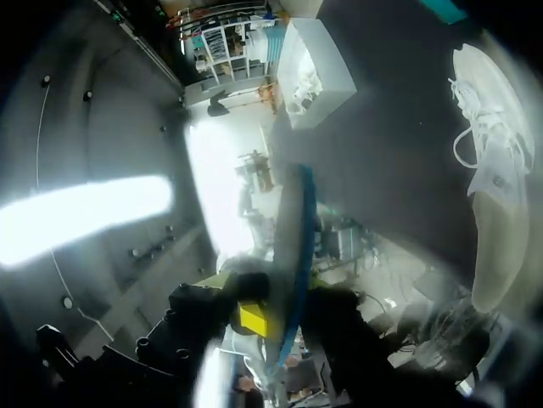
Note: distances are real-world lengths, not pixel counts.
Measured point to point, the point at (237,119) and the point at (123,139) are 294 cm apart.
From the point at (396,117) to the point at (391,307) it is 198 cm.
The point at (237,119) sits 431 cm from the camera.
Of the point at (396,117) and the point at (283,150), the lower depth value goes to the point at (396,117).
The difference in camera distance, the point at (211,73) minus the point at (123,139), is 166 cm.
